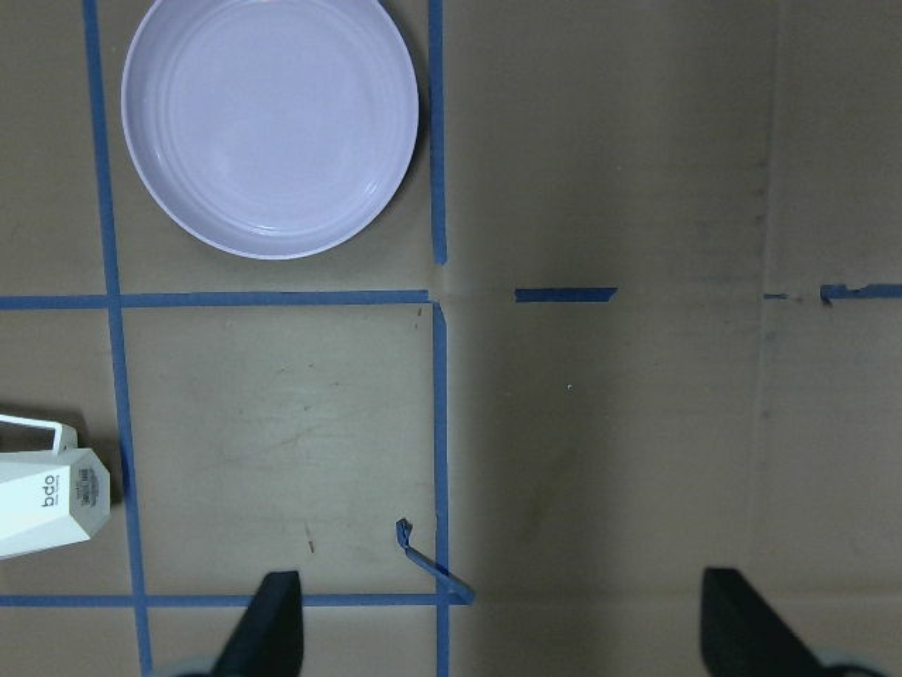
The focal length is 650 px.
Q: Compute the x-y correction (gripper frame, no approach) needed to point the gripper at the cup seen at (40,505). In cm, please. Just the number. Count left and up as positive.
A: (29.1, -8.2)
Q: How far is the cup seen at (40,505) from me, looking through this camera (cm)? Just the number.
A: 43.6
